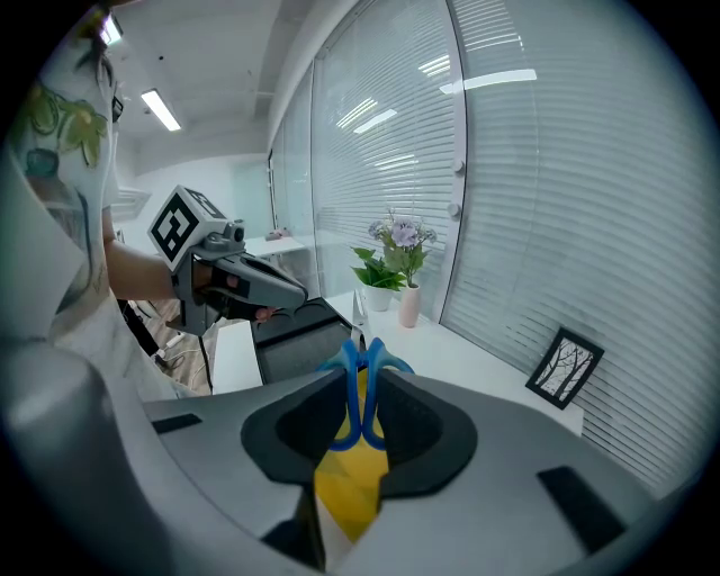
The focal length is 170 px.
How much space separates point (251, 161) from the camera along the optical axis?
2.767 meters

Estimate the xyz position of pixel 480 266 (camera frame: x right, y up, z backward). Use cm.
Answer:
(30.0, 5.1, -37.6)

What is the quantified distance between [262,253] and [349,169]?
3.635ft

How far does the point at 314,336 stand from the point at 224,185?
428.1cm

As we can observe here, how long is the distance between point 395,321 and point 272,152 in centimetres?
375.5

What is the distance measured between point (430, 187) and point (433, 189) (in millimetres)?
14

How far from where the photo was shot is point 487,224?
1.107 feet

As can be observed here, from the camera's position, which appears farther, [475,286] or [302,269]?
[302,269]

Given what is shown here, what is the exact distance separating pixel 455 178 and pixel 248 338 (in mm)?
693

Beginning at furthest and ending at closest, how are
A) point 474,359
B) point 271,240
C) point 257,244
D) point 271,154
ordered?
1. point 271,154
2. point 271,240
3. point 257,244
4. point 474,359

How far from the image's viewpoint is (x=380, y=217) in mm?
637

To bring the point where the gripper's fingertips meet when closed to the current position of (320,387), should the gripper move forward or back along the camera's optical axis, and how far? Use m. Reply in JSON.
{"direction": "back", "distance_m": 0.027}

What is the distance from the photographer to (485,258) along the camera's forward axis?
1.188 feet

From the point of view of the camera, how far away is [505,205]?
0.950ft

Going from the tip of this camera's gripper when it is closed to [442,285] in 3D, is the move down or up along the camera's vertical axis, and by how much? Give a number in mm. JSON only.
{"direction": "up", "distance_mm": 56}

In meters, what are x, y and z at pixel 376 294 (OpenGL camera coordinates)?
(0.045, -0.025, -0.527)

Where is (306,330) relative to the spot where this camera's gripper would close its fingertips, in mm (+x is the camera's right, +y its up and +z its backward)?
(-117, -46, -259)

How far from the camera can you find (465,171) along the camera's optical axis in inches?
12.68

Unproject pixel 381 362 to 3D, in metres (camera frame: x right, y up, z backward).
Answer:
(0.015, -0.058, -0.121)

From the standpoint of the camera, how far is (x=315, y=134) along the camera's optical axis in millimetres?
922

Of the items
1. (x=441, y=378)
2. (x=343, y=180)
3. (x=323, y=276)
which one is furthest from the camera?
(x=323, y=276)

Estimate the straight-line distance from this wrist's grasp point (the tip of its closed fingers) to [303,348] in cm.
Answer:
25.6

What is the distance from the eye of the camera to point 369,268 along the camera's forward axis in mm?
534

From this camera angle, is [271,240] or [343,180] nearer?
[343,180]

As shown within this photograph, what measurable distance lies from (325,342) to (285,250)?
4.525 feet

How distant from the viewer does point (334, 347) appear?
0.334m

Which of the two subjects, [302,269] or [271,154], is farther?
[271,154]
